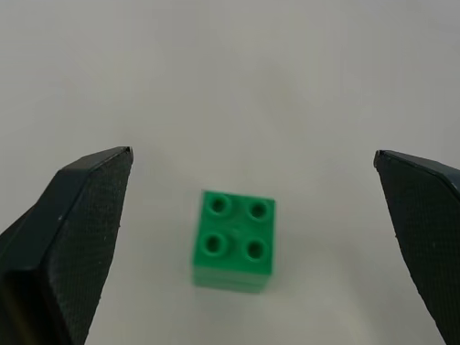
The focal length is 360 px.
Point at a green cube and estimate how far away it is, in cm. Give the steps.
Pixel: (232, 240)
Edges: (197, 237), (273, 246)
Size in pixels = sqrt((273 - 197)^2 + (246 - 237)^2) = 77 px
Physical size: about 2.9 cm
Depth = focal length * physical size / size in pixels = 360 * 2.9 / 77 = 13.6 cm
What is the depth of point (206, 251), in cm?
13.4
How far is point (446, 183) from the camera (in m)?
0.073
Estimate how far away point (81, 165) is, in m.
0.080
